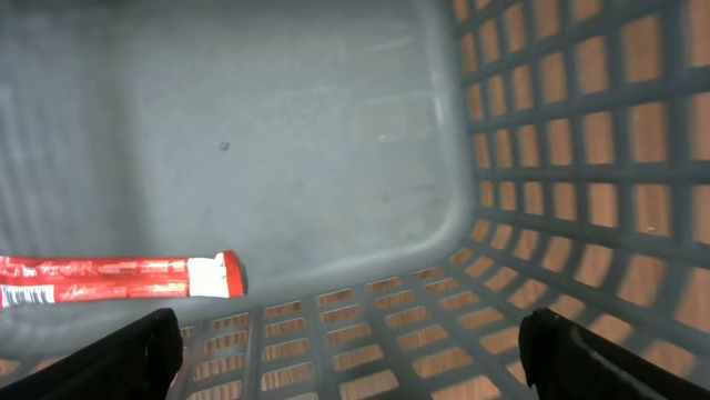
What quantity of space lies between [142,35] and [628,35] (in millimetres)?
266

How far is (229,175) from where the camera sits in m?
0.252

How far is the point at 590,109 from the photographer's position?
0.173 m

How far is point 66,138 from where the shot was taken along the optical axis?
0.760 feet

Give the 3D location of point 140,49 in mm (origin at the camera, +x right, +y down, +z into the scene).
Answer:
(-139, -97, 230)

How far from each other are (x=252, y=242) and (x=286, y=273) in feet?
0.110

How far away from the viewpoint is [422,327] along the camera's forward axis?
200 millimetres

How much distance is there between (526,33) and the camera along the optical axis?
7.79 inches

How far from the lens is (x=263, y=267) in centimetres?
26.0

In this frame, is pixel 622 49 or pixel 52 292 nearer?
pixel 622 49

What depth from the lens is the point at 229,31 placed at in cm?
23.8

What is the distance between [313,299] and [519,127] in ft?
0.580

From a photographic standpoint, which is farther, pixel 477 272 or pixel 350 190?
pixel 350 190

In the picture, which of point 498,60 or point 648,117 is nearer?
point 648,117

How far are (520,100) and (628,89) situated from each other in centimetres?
6.3

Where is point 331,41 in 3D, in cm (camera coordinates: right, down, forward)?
(-1.7, -11.1, 25.2)

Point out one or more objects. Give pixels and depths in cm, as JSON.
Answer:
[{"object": "red stick packet", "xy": [111, 278], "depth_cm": 23.5}]

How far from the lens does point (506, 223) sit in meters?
0.244
